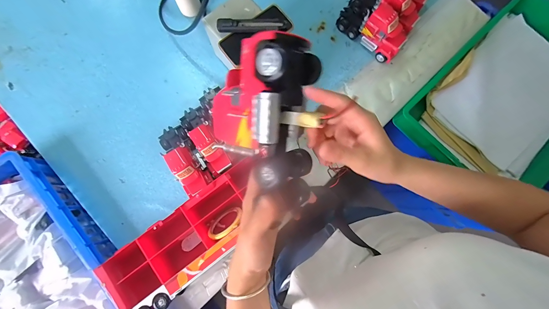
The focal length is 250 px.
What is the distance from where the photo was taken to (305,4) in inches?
30.59

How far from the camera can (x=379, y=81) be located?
740 millimetres

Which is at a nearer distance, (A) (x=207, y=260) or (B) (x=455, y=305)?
(B) (x=455, y=305)

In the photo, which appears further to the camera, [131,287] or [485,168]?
[485,168]

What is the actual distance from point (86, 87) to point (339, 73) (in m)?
0.742

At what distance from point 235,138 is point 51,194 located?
64.0 cm

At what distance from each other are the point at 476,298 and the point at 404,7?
2.414 ft

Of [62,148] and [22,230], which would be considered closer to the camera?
[22,230]

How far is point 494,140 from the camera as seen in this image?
778 mm

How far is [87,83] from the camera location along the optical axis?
73.8cm

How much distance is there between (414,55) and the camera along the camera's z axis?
744 millimetres

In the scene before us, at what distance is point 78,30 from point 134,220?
616 millimetres

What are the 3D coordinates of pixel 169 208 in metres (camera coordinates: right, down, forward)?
(-0.281, 0.143, 0.674)

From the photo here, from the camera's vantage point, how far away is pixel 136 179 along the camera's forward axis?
26.99 inches

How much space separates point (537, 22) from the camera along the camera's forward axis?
77.4 cm

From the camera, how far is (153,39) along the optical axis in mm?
770

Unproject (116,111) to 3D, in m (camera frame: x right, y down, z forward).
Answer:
(-0.450, -0.122, 0.720)

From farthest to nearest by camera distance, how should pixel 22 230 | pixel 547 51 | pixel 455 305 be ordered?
pixel 547 51 → pixel 22 230 → pixel 455 305

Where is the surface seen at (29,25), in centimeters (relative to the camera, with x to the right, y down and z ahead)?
(-76.6, -40.1, 78.5)

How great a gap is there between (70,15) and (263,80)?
0.916m

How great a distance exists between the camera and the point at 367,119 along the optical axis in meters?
0.262

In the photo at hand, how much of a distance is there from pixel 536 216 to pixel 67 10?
119.9cm

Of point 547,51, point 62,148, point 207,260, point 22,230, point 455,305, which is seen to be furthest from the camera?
point 547,51
